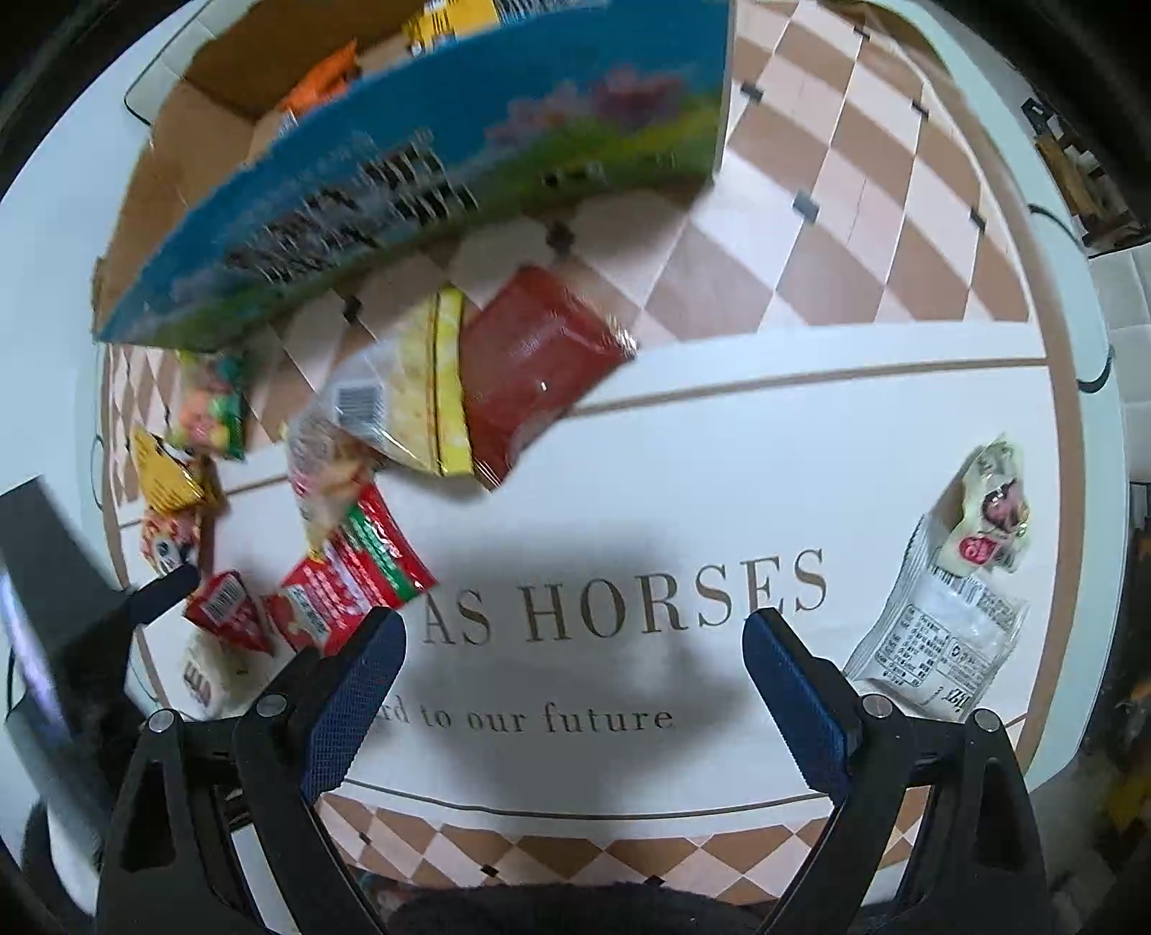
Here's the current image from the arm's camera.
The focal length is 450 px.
Question: Before I do anything, I need to know how wide the dark red packet at <537, 349> is. Measure in inches. Just the number.
Answer: 2.7

Question: Between the box and the dark red packet at <537, 349>, which is nearer the lens?
Answer: box

